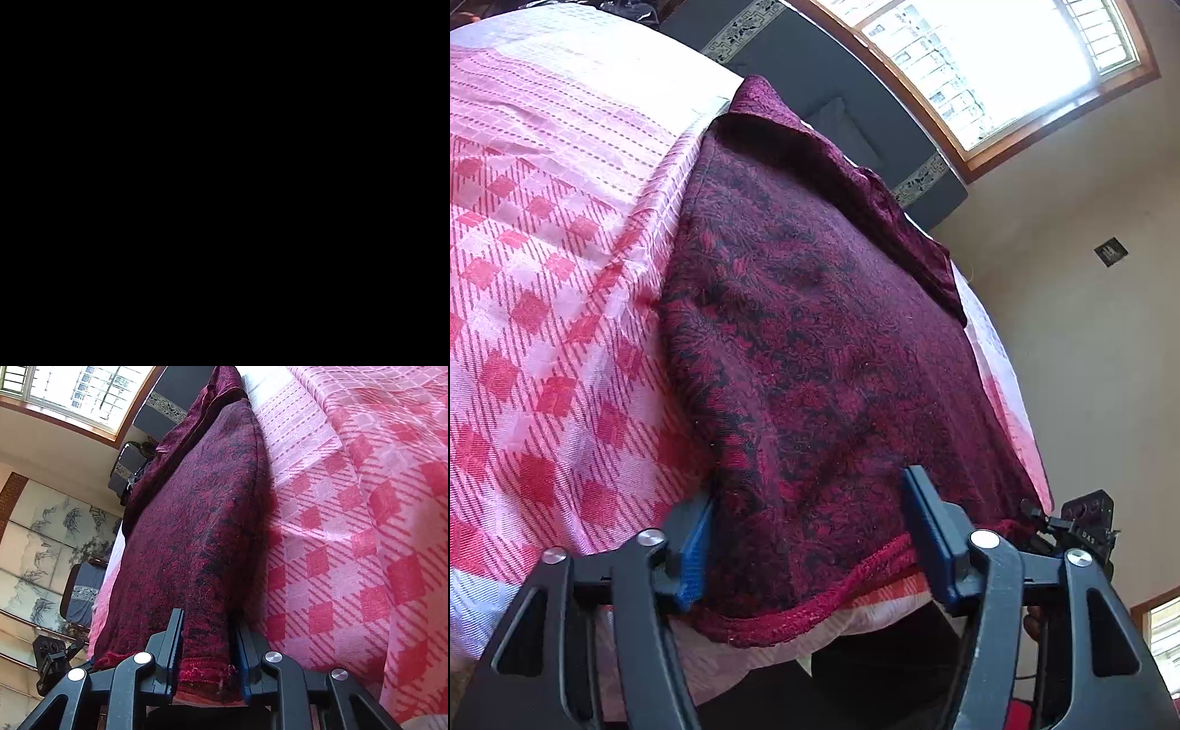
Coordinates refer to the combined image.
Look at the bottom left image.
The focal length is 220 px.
Work out which of the spot at pixel column 42, row 614 and the spot at pixel column 310, row 385 is closer to the camera.
the spot at pixel column 310, row 385
What's the camera depth reading for the spot at pixel column 242, row 372? Report lengths in cm. Roughly is fine.
about 36 centimeters
For the log: distance between the spot at pixel column 242, row 372 and the spot at pixel column 310, row 385? Report lengths in cm. Roughly is fine.
about 34 centimeters
Work out how far the spot at pixel column 174, row 622 is from the camera's viewpoint. Report lengths in cm. Roughly is fine.
about 10 centimeters
